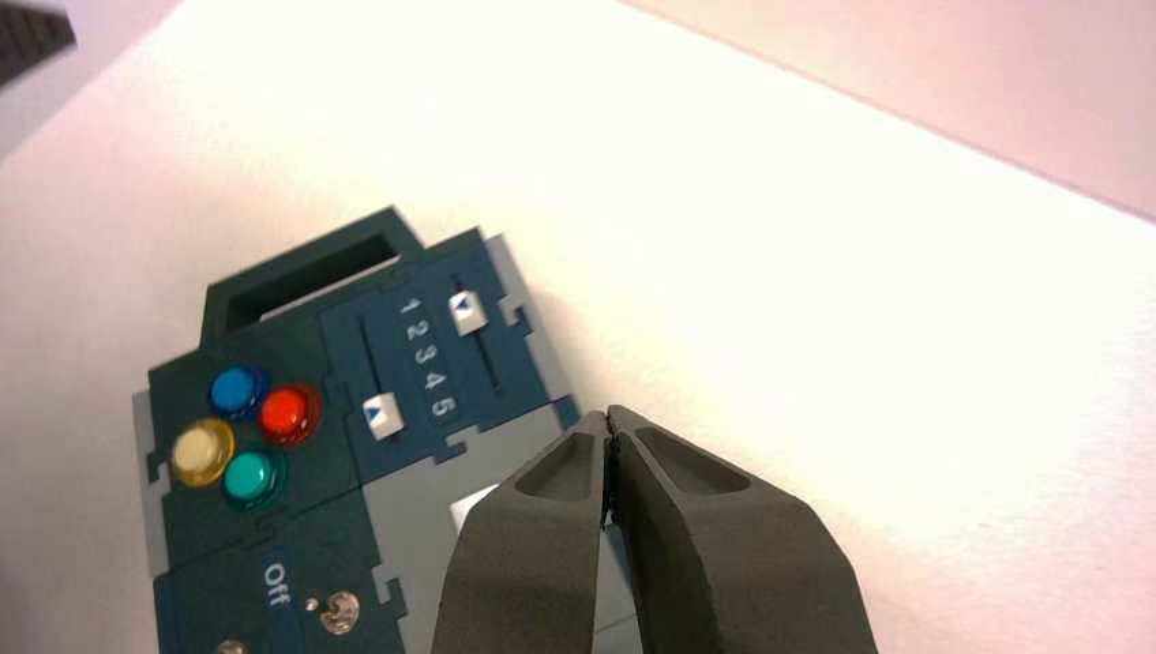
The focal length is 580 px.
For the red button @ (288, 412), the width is 27 millimetres.
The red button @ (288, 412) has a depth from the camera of 284 millimetres.
